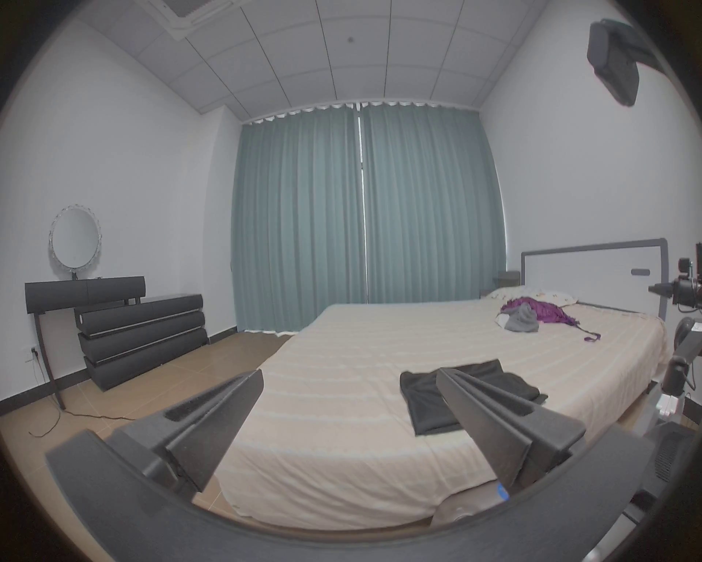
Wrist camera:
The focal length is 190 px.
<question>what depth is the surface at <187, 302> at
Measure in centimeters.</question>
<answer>149.7 centimeters</answer>
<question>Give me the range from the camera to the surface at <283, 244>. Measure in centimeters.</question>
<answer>205.4 centimeters</answer>
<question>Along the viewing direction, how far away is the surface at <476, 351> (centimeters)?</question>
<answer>57.7 centimeters</answer>
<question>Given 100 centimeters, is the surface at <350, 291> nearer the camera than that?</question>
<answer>No</answer>
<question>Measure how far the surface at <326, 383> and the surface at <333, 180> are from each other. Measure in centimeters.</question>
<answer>206.8 centimeters</answer>
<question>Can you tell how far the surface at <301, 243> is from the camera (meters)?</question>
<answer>2.045 meters</answer>
